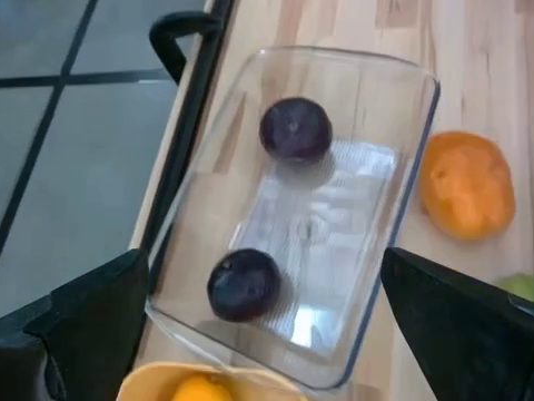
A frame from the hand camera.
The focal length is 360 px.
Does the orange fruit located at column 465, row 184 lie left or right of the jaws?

right

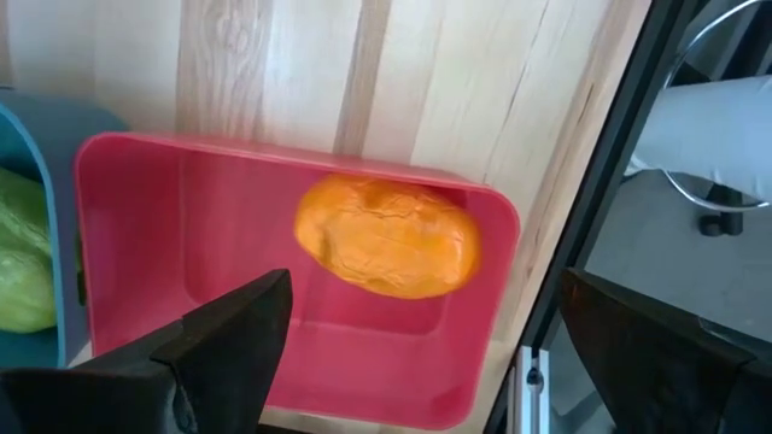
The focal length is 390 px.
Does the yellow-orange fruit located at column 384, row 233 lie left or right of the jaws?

left

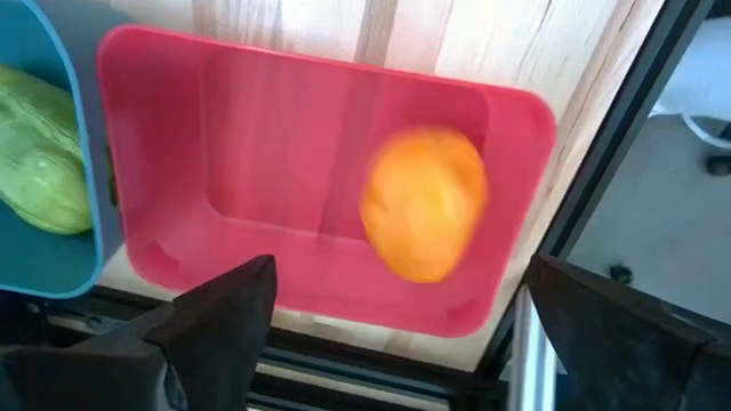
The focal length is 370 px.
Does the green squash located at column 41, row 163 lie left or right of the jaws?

left

